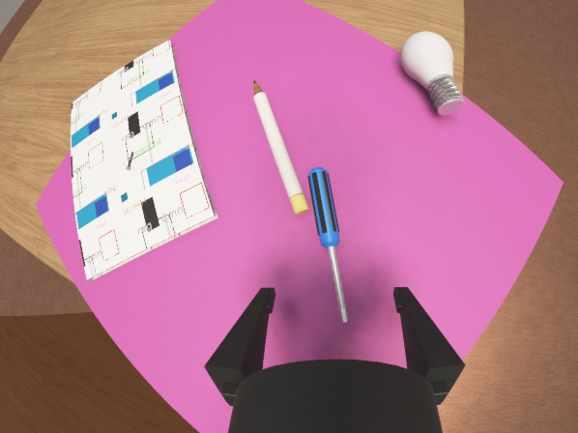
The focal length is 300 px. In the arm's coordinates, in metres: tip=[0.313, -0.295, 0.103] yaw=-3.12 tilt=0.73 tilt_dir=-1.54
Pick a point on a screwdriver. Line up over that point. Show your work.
Screwdriver: pixel (328, 227)
Going straight down, the gripper lands at: (334, 287)
Gap right in the picture: about -0.004 m
Gap up in the picture: about 0.043 m
Picture right, in the arm's axes = (cos(yaw), sin(yaw)) = (cos(-3.12), sin(-3.12)) = (-1.000, -0.022)
Picture up, in the arm's axes = (-sin(yaw), cos(yaw)) = (0.022, -1.000)
Move = gap right * picture right + gap up * picture up = -0.004 * (-1.000, -0.022) + 0.043 * (0.022, -1.000) = (0.005, -0.043) m
New position = tip + move = (0.313, -0.295) + (0.005, -0.043) = (0.318, -0.338) m
Length of the move = sqrt(0.005^2 + (-0.043)^2) = 0.043 m
Lined up before the move (within 0.02 m)? 0.043 >= 0.02, so no
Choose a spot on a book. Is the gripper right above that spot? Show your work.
Book: pixel (158, 170)
Going straight down, the gripper lands at: (334, 287)
Gap right in the picture: about -0.154 m
Gap up in the picture: about 0.093 m
Picture right, in the arm's axes = (cos(yaw), sin(yaw)) = (cos(-3.12), sin(-3.12)) = (-1.000, -0.022)
Picture up, in the arm's axes = (-sin(yaw), cos(yaw)) = (0.022, -1.000)
Move = gap right * picture right + gap up * picture up = -0.154 * (-1.000, -0.022) + 0.093 * (0.022, -1.000) = (0.156, -0.090) m
New position = tip + move = (0.313, -0.295) + (0.156, -0.090) = (0.469, -0.385) m
Length of the move = sqrt(0.156^2 + (-0.090)^2) = 0.180 m
Lined up (within 0.02 m)? 0.180 >= 0.02, so no
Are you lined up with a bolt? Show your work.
Bolt: pixel (130, 161)
Going straight down, the gripper lands at: (334, 287)
Gap right in the picture: about -0.188 m
Gap up in the picture: about 0.103 m
Picture right, in the arm's axes = (cos(yaw), sin(yaw)) = (cos(-3.12), sin(-3.12)) = (-1.000, -0.022)
Picture up, in the arm's axes = (-sin(yaw), cos(yaw)) = (0.022, -1.000)
Move = gap right * picture right + gap up * picture up = -0.188 * (-1.000, -0.022) + 0.103 * (0.022, -1.000) = (0.190, -0.099) m
New position = tip + move = (0.313, -0.295) + (0.190, -0.099) = (0.503, -0.394) m
Length of the move = sqrt(0.190^2 + (-0.099)^2) = 0.214 m
Lined up (within 0.02 m)? 0.214 >= 0.02, so no
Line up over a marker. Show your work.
Marker: pixel (280, 152)
Going straight down, the gripper lands at: (334, 287)
Gap right in the picture: about -0.042 m
Gap up in the picture: about 0.103 m
Picture right, in the arm's axes = (cos(yaw), sin(yaw)) = (cos(-3.12), sin(-3.12)) = (-1.000, -0.022)
Picture up, in the arm's axes = (-sin(yaw), cos(yaw)) = (0.022, -1.000)
Move = gap right * picture right + gap up * picture up = -0.042 * (-1.000, -0.022) + 0.103 * (0.022, -1.000) = (0.044, -0.102) m
New position = tip + move = (0.313, -0.295) + (0.044, -0.102) = (0.357, -0.397) m
Length of the move = sqrt(0.044^2 + (-0.102)^2) = 0.111 m
Lined up before the move (within 0.02 m)? 0.111 >= 0.02, so no
